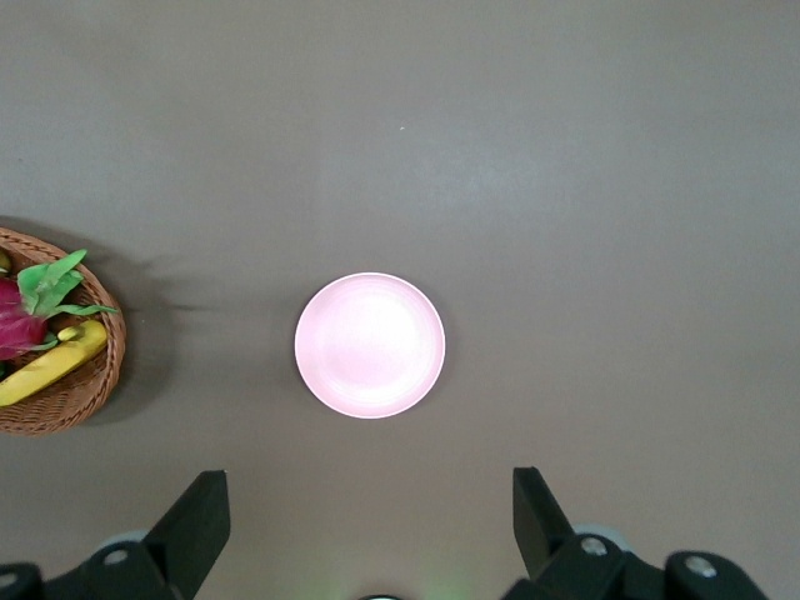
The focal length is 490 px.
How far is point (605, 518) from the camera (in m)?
0.708
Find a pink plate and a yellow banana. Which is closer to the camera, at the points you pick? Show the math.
Pink plate: at (369, 346), depth ≈ 64.9 cm
Yellow banana: at (50, 363), depth ≈ 57.7 cm
Depths: 57.7 < 64.9
Closer: yellow banana
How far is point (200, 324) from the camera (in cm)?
64.5
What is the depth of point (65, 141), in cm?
60.4
